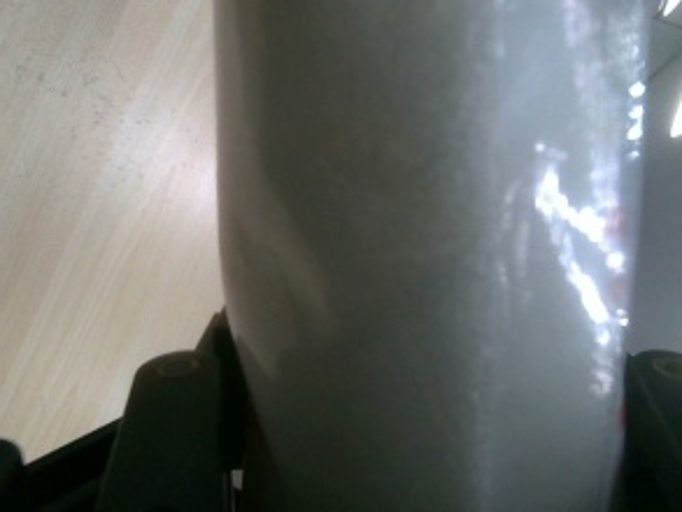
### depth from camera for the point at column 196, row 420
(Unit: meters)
0.064 m

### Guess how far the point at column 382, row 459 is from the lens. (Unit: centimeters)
6.2 cm

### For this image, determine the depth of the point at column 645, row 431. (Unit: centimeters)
6.4 cm

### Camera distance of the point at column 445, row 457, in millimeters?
61 mm

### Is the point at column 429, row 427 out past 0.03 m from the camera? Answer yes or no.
yes

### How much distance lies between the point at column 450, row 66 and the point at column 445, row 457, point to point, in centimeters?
4.5 cm

